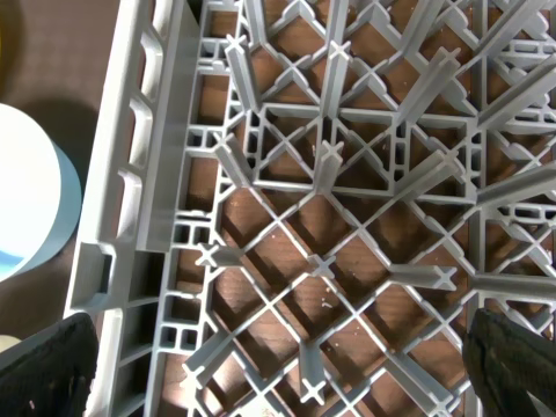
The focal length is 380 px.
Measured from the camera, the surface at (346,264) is 10 inches away.
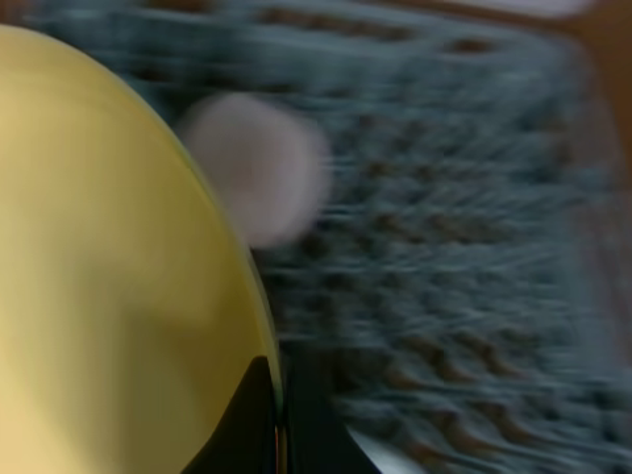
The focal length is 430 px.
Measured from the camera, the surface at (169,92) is 15 inches away.
